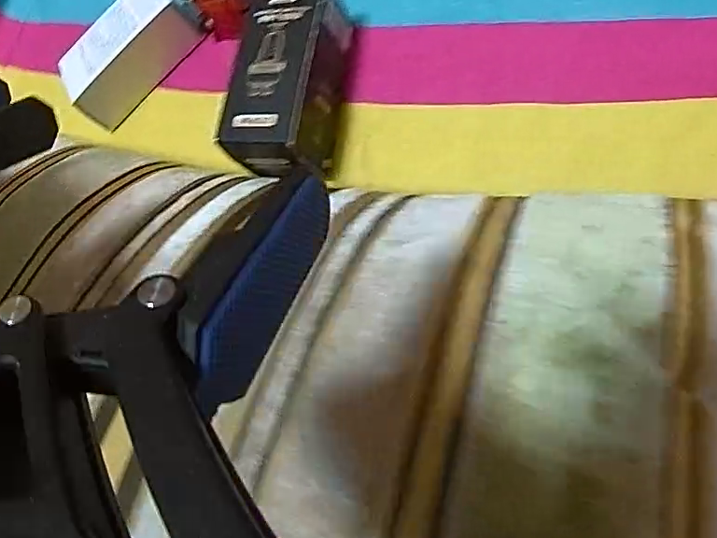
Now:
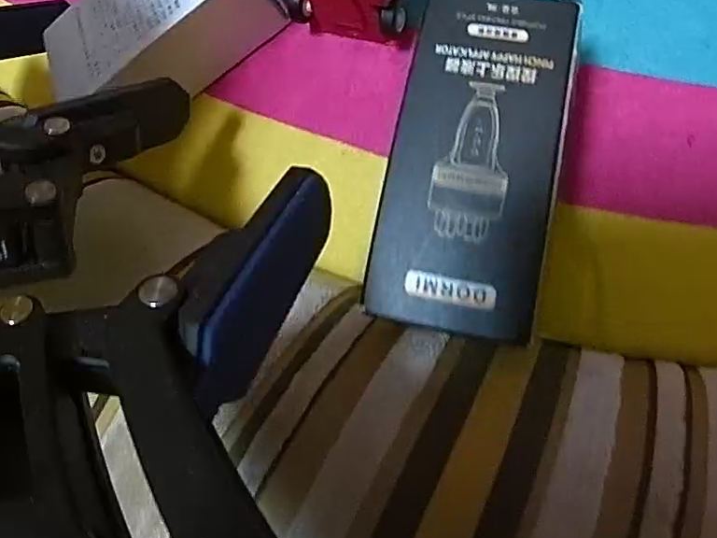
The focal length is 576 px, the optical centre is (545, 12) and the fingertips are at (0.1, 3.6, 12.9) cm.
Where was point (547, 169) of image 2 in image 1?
[303, 54]
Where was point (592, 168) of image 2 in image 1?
[359, 82]
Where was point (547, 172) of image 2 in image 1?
[303, 56]
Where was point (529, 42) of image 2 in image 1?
[300, 0]
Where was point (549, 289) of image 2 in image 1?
[337, 153]
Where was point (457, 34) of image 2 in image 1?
[265, 4]
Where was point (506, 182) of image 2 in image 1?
[284, 65]
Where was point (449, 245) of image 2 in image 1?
[255, 98]
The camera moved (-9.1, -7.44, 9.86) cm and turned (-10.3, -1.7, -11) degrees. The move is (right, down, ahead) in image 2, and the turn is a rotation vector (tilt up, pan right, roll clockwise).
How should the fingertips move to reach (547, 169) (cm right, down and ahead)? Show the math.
Match in image 1: (303, 54)
Lens distortion: significant, but it mostly cancels in the depth
Corrected for the turn = (303, 54) rotated by (10.3, 1.7, 11) degrees = (327, -95)
Disparity in y = -95 - 169 = -264 px
Pixels from centre = -95 - 12 = -107 px
Depth = (focal length * move down - pixels from centre * move ahead) / disparity = (576 * (-7.44) - (-107) * 9.86) / (-264) = (-4285.44 - (-1055.02)) / (-264) = -3230.42 / (-264) = 12.2 cm
Right of the camera = (x - centre x) * depth / focal length = (547 - 545) * 12.2 / 576 = 0.0 cm
Down from the camera = (y - centre y) * depth / focal length = (169 - 12) * 12.2 / 576 = 3.3 cm
Offset = (right, down, depth) - fingertips = (0.0, 3.3, 12.2) - (0.1, 3.6, 12.9) = (-0.1, -0.3, -0.7) cm
Between the fingers? yes
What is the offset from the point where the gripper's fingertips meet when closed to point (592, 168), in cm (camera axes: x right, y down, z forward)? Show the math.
Match in image 1: (359, 82)
Lens distortion: small
Corrected for the turn = (359, 82) rotated by (10.3, 1.7, 11) degrees = (378, -56)
Disparity in y = -56 - 168 = -224 px
Pixels from centre = -56 - 12 = -68 px
Depth = (focal length * move down - pixels from centre * move ahead) / disparity = (576 * (-7.44) - (-68) * 9.86) / (-224) = (-4285.44 - (-670.48)) / (-224) = -3614.96 / (-224) = 16.1 cm
Right of the camera = (x - centre x) * depth / focal length = (592 - 545) * 16.1 / 576 = 1.3 cm
Down from the camera = (y - centre y) * depth / focal length = (168 - 12) * 16.1 / 576 = 4.4 cm
Offset = (right, down, depth) - fingertips = (1.3, 4.4, 16.1) - (0.1, 3.6, 12.9) = (1.2, 0.8, 3.2) cm
Between the fingers? no
